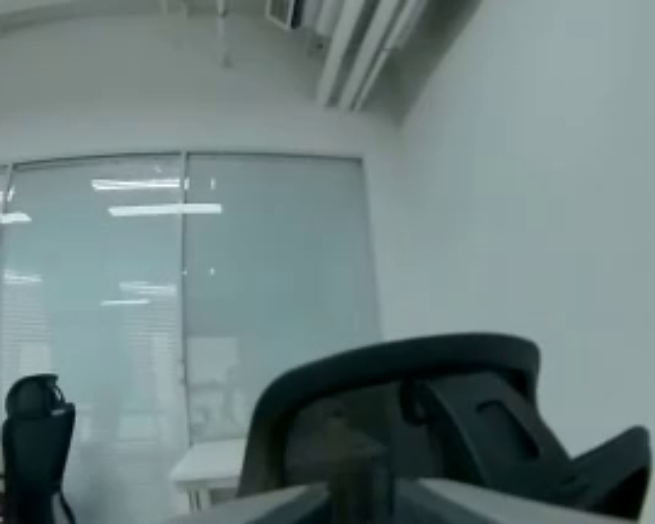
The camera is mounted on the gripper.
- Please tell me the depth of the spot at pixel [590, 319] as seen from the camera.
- around 94.6 centimeters
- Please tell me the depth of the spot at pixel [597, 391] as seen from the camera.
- around 88.8 centimeters
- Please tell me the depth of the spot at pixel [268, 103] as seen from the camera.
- around 219.5 centimeters
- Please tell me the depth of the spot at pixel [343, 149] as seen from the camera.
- around 220.6 centimeters
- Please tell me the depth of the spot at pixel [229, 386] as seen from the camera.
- around 173.7 centimeters
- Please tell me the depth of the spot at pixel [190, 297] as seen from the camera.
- around 181.4 centimeters
